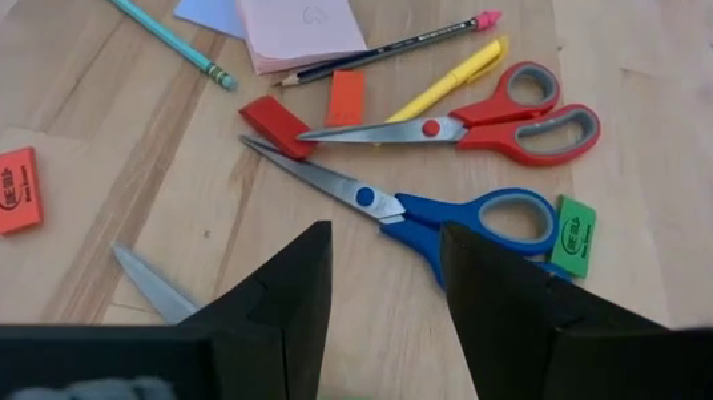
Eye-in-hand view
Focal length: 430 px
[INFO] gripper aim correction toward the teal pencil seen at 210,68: left 3.7 inches, then up 0.7 inches
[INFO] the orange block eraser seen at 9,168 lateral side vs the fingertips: left
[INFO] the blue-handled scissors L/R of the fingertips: right
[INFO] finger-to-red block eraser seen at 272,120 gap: 6.1 inches
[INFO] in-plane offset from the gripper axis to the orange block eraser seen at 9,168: left 7.2 inches, then down 0.9 inches
